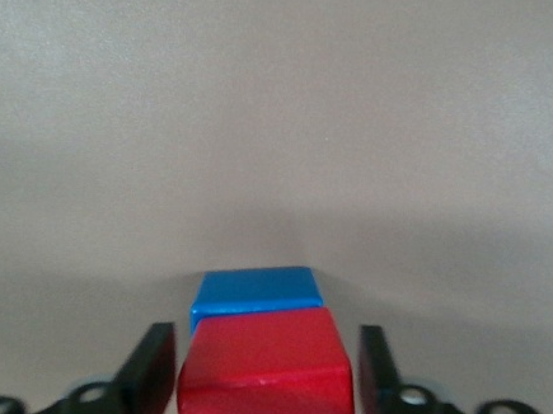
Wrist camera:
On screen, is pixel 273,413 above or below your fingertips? Below.
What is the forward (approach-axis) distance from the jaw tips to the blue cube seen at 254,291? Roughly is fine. Approx. 3 cm.
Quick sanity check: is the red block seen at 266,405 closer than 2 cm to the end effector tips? no
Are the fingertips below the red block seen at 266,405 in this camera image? No.
